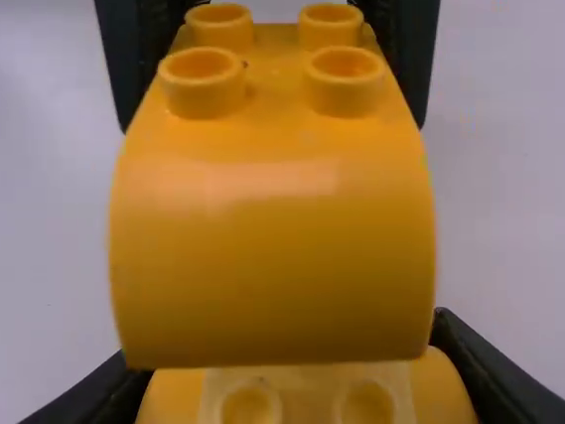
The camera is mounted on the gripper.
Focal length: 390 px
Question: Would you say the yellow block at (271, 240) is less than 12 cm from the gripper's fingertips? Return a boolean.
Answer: true

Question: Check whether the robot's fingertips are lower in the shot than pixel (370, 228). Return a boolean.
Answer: true

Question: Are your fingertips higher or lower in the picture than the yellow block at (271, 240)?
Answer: lower

